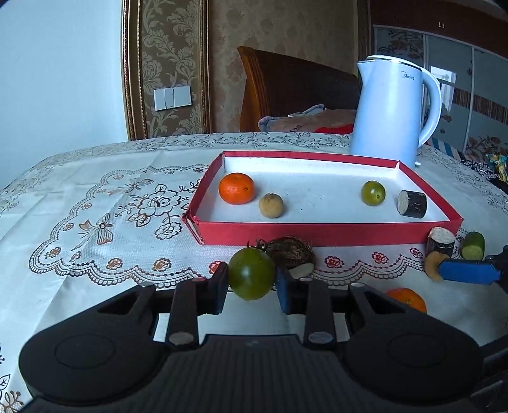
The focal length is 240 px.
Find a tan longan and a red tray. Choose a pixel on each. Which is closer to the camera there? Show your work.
Tan longan: pixel (270, 205), depth ~ 25.9 cm
Red tray: pixel (317, 233), depth ~ 21.6 cm
Depths: 21.6 < 25.9
Closer to the camera: red tray
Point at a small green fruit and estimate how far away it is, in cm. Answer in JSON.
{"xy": [373, 192], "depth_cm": 27.9}
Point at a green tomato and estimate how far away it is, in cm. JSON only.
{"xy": [251, 274], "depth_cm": 13.6}
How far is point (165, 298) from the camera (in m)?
0.09
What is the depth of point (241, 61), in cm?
112.1
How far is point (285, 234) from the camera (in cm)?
21.6
